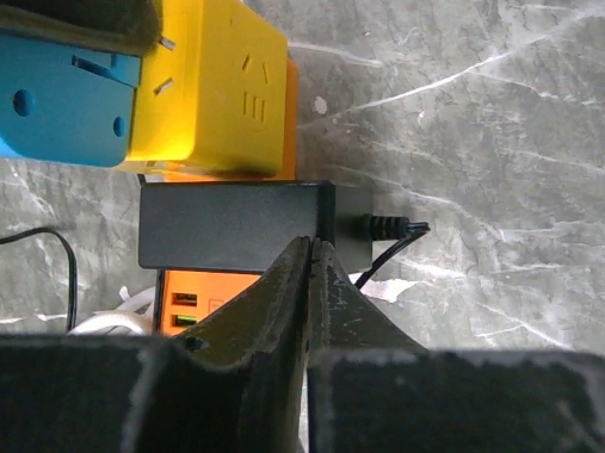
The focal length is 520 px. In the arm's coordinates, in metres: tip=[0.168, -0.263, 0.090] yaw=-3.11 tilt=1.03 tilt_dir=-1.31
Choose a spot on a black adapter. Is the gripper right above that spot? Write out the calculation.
Black adapter: pixel (218, 227)
Going straight down, the gripper lands at: (363, 248)
Gap right in the picture ≈ -0.033 m
Gap up in the picture ≈ 0.006 m
Picture right, in the arm's axes = (cos(yaw), sin(yaw)) = (cos(-3.11), sin(-3.11)) = (-1.000, -0.032)
Picture up, in the arm's axes = (-sin(yaw), cos(yaw)) = (0.032, -1.000)
Move = gap right × picture right + gap up × picture up = -0.033 × (-1.000, -0.032) + 0.006 × (0.032, -1.000) = (0.033, -0.005) m
New position = tip + move = (0.168, -0.263) + (0.033, -0.005) = (0.201, -0.268) m
Length of the move = √(0.033² + (-0.005)²) = 0.033 m
Lined up (within 0.02 m)? 0.033 ≥ 0.02, so no
